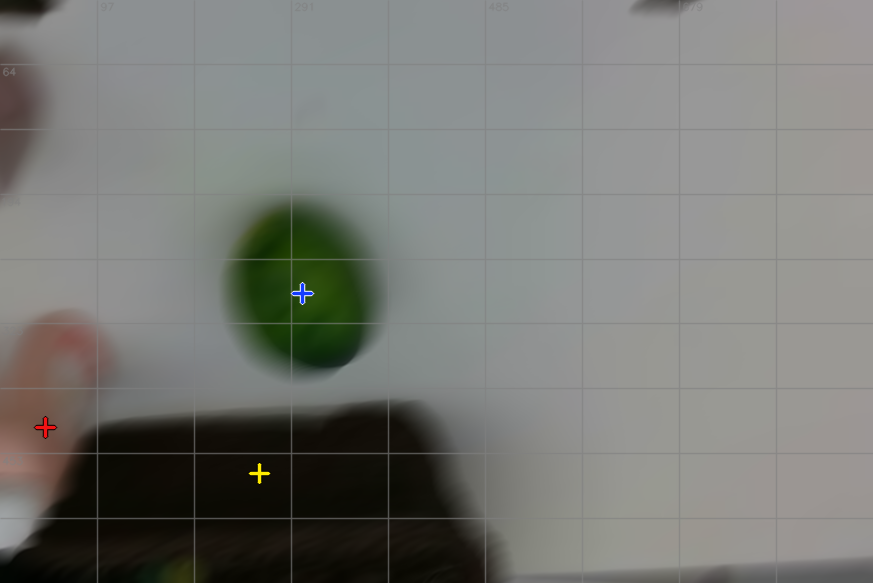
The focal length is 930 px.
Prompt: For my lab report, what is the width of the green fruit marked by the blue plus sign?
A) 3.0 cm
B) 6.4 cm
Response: B)

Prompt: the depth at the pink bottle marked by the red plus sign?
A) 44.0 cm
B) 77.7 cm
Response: A)

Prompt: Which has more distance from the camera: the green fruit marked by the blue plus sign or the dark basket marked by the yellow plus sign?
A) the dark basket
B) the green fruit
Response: A)

